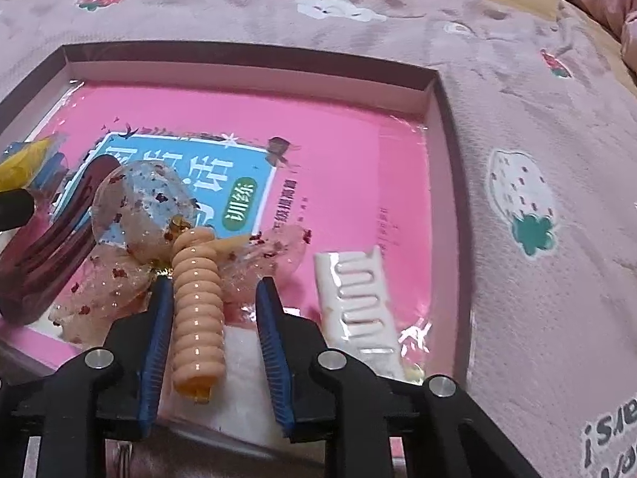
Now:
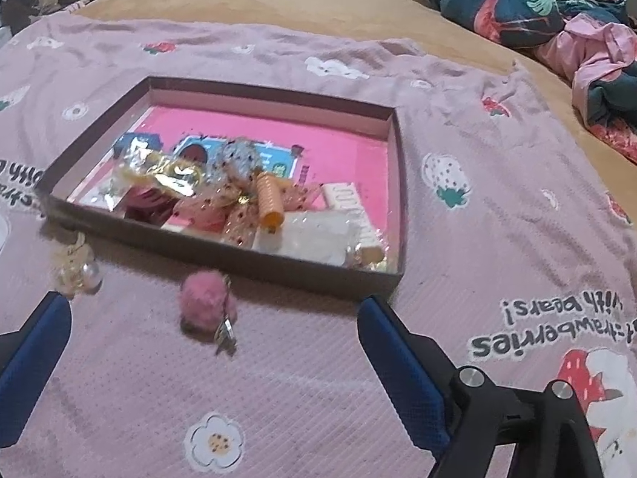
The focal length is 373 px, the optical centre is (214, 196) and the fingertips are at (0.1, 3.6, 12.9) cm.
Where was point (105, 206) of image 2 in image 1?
out of view
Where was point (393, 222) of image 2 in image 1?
[449, 304]
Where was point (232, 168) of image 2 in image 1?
[132, 227]
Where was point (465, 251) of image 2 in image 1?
[551, 345]
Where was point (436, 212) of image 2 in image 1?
[511, 272]
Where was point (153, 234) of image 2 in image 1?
[7, 355]
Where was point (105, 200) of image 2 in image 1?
out of view
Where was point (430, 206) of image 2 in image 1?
[503, 260]
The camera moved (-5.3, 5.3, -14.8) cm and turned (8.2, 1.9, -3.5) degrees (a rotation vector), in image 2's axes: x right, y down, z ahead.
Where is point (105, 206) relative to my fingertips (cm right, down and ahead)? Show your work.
Same point in image 1: out of view, so can't triangulate
Depth by eye ≈ 31.1 cm
Right of the camera ≈ -9.3 cm
Down from the camera ≈ 0.8 cm
From the fingertips = (right, down, depth) − fingertips = (-9.3, 0.8, 31.1) − (0.1, 3.6, 12.9) = (-9.4, -2.8, 18.2) cm
If I closed now, would that point be between the fingertips? no
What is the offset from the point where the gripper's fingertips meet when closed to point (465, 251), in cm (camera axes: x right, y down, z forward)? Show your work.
Same point in image 1: (551, 345)
Lens distortion: too large to triangulate
Depth by eye ≈ 25.5 cm
Right of the camera ≈ 20.9 cm
Down from the camera ≈ 4.6 cm
From the fingertips = (right, down, depth) − fingertips = (20.9, 4.6, 25.5) − (0.1, 3.6, 12.9) = (20.8, 1.0, 12.6) cm
If I closed now, would that point be between the fingertips? no
